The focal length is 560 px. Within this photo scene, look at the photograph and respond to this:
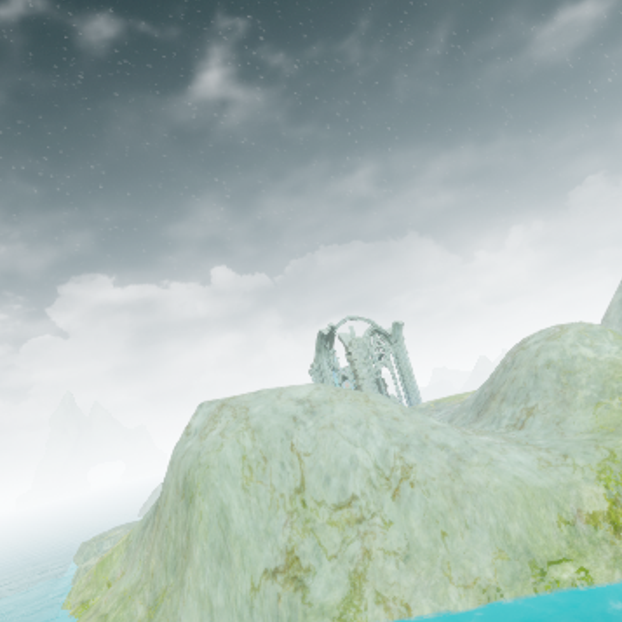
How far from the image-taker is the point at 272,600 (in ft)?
63.6

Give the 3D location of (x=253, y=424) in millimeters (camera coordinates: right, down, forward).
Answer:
(-2573, 5071, 23769)

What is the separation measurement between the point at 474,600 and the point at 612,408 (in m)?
10.0

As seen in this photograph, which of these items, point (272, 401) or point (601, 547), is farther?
point (272, 401)

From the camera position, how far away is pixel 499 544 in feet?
60.1

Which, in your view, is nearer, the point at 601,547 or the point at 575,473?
the point at 601,547

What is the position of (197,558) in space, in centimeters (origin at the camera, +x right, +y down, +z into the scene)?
(-446, 975, 2092)

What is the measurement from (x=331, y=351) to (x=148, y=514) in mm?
30668

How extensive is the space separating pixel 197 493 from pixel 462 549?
33.9 ft

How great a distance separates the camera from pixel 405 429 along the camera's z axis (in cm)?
2237

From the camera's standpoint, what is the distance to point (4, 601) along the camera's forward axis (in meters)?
49.6

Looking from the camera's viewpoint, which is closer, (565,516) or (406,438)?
(565,516)

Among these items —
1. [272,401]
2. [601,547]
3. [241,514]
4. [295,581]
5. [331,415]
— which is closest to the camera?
[601,547]

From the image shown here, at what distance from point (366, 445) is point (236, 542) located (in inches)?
248

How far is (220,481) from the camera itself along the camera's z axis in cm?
2217

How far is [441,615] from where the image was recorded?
55.3ft

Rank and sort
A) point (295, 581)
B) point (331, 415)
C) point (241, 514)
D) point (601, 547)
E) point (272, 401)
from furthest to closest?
point (272, 401)
point (331, 415)
point (241, 514)
point (295, 581)
point (601, 547)

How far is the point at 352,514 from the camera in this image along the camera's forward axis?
20.5m

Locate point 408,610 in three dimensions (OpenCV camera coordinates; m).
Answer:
(2.99, 9.52, 17.34)

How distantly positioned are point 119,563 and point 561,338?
2548 cm

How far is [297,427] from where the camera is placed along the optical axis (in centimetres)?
2323

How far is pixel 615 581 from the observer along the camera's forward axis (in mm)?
16467

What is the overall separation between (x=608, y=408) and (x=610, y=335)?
5.03 meters
